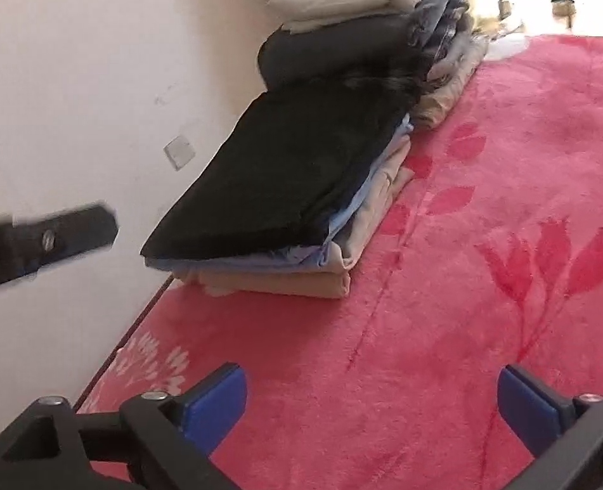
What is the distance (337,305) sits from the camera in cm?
44.1

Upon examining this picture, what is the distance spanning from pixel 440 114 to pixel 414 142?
0.054m

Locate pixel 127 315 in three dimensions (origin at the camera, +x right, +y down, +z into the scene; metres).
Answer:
(-0.536, 0.206, 1.373)

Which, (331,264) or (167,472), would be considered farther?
(331,264)

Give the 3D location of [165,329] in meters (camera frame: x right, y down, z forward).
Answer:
(-0.160, 0.096, 0.536)

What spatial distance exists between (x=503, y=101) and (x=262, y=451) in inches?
19.85

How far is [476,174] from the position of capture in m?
0.491

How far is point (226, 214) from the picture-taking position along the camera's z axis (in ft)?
1.607

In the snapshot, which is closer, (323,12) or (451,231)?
(451,231)

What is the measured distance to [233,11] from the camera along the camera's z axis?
61.18 inches

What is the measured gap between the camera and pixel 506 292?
36.9 centimetres

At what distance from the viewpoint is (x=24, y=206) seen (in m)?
1.092

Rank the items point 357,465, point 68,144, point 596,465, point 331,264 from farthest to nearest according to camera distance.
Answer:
point 68,144 → point 331,264 → point 357,465 → point 596,465

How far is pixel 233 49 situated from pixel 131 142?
1.720 ft

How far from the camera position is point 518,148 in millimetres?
492

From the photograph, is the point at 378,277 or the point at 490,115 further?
the point at 490,115

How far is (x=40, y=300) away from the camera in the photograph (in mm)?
1159

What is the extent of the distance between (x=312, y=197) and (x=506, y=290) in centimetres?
19.4

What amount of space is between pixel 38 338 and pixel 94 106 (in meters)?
0.655

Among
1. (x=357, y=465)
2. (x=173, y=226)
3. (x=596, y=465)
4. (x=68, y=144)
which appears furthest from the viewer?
(x=68, y=144)

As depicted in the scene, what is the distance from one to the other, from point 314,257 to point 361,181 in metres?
0.099

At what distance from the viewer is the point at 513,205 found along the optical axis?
1.437 ft

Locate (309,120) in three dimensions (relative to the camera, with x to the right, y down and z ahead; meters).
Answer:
(0.007, -0.152, 0.571)
